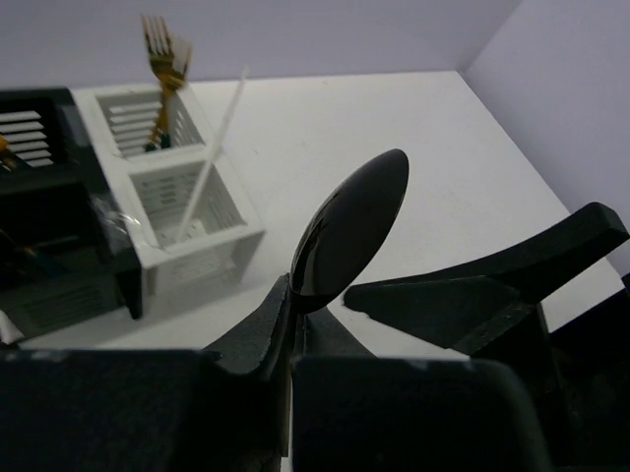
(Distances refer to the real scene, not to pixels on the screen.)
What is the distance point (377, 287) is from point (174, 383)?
0.16 metres

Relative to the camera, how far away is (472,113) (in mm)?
845

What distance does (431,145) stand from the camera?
0.73 m

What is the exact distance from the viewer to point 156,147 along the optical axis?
396mm

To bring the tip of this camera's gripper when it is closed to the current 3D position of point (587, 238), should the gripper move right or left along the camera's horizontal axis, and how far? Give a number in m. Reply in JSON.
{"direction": "right", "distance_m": 0.113}

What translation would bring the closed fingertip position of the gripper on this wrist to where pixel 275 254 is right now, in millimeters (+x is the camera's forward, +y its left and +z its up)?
(338, 43, -2)

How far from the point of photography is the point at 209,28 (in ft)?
1.69

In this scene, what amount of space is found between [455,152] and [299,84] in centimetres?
32.6

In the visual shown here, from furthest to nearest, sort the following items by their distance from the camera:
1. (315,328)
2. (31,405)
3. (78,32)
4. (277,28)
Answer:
(277,28) > (78,32) > (315,328) > (31,405)

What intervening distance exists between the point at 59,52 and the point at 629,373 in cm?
58.5

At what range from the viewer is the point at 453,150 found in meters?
0.75

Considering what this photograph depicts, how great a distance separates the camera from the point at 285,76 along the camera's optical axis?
26.15 inches

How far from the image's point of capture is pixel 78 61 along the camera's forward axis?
0.47m

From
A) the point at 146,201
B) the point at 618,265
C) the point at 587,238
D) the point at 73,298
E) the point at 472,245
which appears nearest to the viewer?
the point at 587,238

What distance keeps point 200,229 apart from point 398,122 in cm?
45.8

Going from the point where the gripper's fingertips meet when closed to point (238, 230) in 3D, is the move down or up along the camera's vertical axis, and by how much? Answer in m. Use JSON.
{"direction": "up", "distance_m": 0.024}

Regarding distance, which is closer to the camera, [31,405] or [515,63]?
[31,405]

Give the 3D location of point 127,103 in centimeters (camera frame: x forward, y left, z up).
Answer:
(36.9, 18.0, 13.0)

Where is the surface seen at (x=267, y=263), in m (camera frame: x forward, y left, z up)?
(0.477, 0.057, -0.030)

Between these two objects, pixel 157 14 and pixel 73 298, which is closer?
pixel 73 298

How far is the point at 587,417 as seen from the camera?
0.14m

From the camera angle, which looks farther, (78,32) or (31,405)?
(78,32)

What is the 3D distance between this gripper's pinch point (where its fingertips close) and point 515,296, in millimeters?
98

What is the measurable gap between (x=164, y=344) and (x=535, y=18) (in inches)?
36.18

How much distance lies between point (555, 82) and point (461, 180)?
322 mm

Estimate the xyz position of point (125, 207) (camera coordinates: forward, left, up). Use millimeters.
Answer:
(304, 149, 24)

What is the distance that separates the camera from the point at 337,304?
1.595 ft
